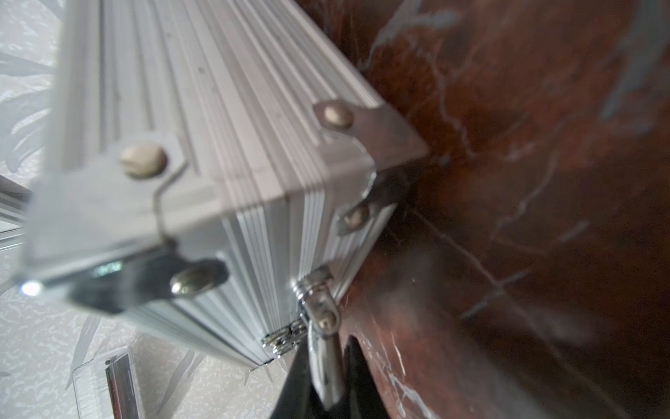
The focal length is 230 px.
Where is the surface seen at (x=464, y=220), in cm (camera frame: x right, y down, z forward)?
(3.8, 0.3, 6.5)

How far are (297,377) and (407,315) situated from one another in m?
0.052

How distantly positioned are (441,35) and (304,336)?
0.328 ft

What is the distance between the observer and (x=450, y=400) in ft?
0.294

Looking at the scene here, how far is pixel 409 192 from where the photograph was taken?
0.262 feet

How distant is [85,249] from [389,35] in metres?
0.085

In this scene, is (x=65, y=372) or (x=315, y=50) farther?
(x=65, y=372)

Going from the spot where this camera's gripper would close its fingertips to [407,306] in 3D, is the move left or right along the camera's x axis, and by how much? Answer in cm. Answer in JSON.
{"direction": "right", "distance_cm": 3.3}

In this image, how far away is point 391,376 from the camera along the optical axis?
126mm

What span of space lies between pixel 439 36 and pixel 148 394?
819mm

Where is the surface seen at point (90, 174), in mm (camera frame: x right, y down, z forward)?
(-39, -6, 39)

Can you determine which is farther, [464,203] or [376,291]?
[376,291]

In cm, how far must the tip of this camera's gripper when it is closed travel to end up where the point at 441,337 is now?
4.3

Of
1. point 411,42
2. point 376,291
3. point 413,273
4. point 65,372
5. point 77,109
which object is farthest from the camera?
point 65,372

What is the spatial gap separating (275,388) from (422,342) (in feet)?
2.373

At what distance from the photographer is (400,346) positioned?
11.1 centimetres

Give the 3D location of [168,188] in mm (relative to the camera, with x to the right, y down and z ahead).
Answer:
(-27, -4, 39)

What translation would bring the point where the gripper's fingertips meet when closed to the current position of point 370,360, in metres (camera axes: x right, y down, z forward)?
(0.026, 0.035, 0.049)

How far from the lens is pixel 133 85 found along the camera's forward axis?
4.9 centimetres

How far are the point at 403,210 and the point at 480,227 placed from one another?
1.05 inches

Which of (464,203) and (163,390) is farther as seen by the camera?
(163,390)

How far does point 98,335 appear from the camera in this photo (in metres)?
0.558

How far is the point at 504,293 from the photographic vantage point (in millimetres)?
61

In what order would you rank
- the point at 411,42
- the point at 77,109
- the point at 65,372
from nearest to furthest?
the point at 77,109, the point at 411,42, the point at 65,372

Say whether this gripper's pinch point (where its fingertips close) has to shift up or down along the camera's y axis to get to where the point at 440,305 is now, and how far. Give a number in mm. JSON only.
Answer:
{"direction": "up", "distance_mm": 20}

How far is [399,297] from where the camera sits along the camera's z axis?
10.1 cm

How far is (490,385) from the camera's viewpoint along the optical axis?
7.2cm
